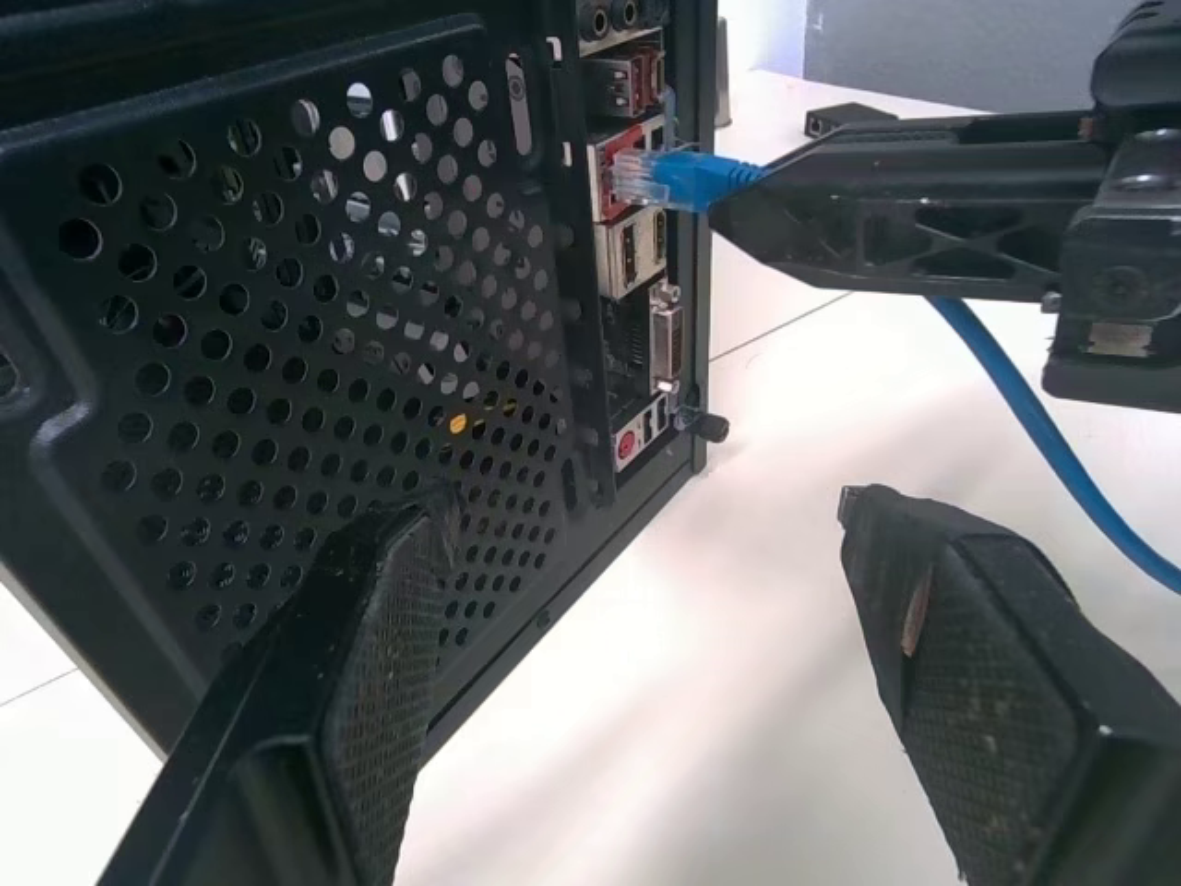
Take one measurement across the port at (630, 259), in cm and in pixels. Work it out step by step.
True span: about 2.0 cm
Edges: (630, 213), (630, 290)
Apparent span = 290 - 213 = 77 px
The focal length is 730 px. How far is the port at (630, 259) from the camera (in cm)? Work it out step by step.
Depth = focal length * true span / apparent span = 730 * 2.0 / 77 = 19.0 cm
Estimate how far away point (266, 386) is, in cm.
11.3
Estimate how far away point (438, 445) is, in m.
0.150
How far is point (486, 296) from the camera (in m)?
0.148
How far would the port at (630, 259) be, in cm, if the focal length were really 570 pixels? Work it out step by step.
Depth = focal length * true span / apparent span = 570 * 2.0 / 77 = 14.8 cm
